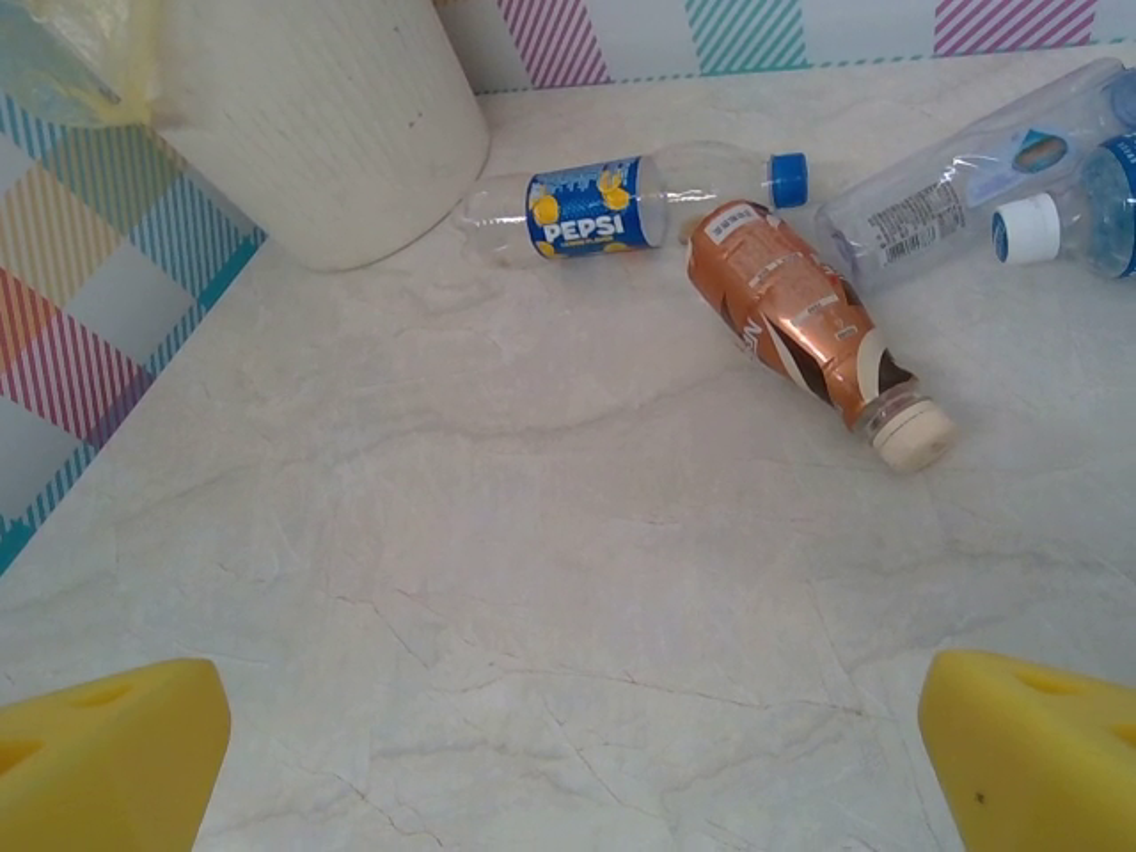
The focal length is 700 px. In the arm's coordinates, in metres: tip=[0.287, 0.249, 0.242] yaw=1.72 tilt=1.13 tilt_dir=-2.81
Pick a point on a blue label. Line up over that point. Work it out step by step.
Blue label: at (950, 187)
Where the gripper would land: below the image
Error right in the image ≈ 0.138 m
Error up in the image ≈ 0.270 m
Image right, in the arm's axes = (cos(yaw), sin(yaw)) = (cos(1.72), sin(1.72)) = (-0.149, 0.989)
Image up, in the arm's axes = (-sin(yaw), cos(yaw)) = (-0.989, -0.149)
Move = error right · image right + error up · image up = 0.138 · (-0.149, 0.989) + 0.270 · (-0.989, -0.149) = (-0.288, 0.096) m
New position = tip + move = (0.287, 0.249) + (-0.288, 0.096) = (-0.001, 0.345) m
Distance to move = √((-0.288)² + 0.096²) = 0.304 m
Lined up to begin with (within 0.02 m)? 0.304 ≥ 0.02, so no
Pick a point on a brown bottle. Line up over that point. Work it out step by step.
Brown bottle: at (799, 320)
Where the gripper would land: below the image
Error right in the image ≈ 0.053 m
Error up in the image ≈ 0.210 m
Image right, in the arm's axes = (cos(yaw), sin(yaw)) = (cos(1.72), sin(1.72)) = (-0.149, 0.989)
Image up, in the arm's axes = (-sin(yaw), cos(yaw)) = (-0.989, -0.149)
Move = error right · image right + error up · image up = 0.053 · (-0.149, 0.989) + 0.210 · (-0.989, -0.149) = (-0.216, 0.021) m
New position = tip + move = (0.287, 0.249) + (-0.216, 0.021) = (0.071, 0.270) m
Distance to move = √((-0.216)² + 0.021²) = 0.217 m
Lined up to begin with (within 0.02 m)? 0.217 ≥ 0.02, so no
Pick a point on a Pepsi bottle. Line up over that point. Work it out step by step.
Pepsi bottle: at (613, 201)
Where the gripper would land: below the image
Error right in the image ≈ -0.032 m
Error up in the image ≈ 0.341 m
Image right, in the arm's axes = (cos(yaw), sin(yaw)) = (cos(1.72), sin(1.72)) = (-0.149, 0.989)
Image up, in the arm's axes = (-sin(yaw), cos(yaw)) = (-0.989, -0.149)
Move = error right · image right + error up · image up = -0.032 · (-0.149, 0.989) + 0.341 · (-0.989, -0.149) = (-0.332, -0.082) m
New position = tip + move = (0.287, 0.249) + (-0.332, -0.082) = (-0.045, 0.167) m
Distance to move = √((-0.332)² + (-0.082)²) = 0.342 m
Lined up to begin with (within 0.02 m)? 0.342 ≥ 0.02, so no
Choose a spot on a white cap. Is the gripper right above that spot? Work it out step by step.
White cap: at (1032, 229)
Where the gripper would land: below the image
Error right in the image ≈ 0.162 m
Error up in the image ≈ 0.236 m
Image right, in the arm's axes = (cos(yaw), sin(yaw)) = (cos(1.72), sin(1.72)) = (-0.149, 0.989)
Image up, in the arm's axes = (-sin(yaw), cos(yaw)) = (-0.989, -0.149)
Move = error right · image right + error up · image up = 0.162 · (-0.149, 0.989) + 0.236 · (-0.989, -0.149) = (-0.258, 0.125) m
New position = tip + move = (0.287, 0.249) + (-0.258, 0.125) = (0.029, 0.374) m
Distance to move = √((-0.258)² + 0.125²) = 0.287 m
Lined up (within 0.02 m)? 0.287 ≥ 0.02, so no
